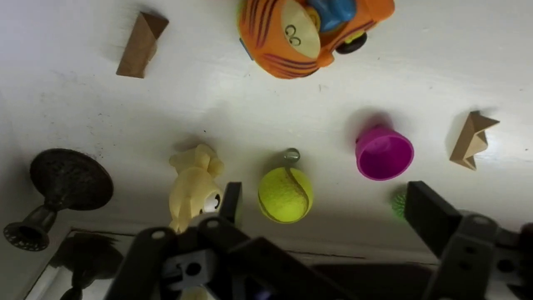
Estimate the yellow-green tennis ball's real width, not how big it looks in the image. It's about 2.4 inches across.
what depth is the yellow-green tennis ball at Around 12.8 inches.
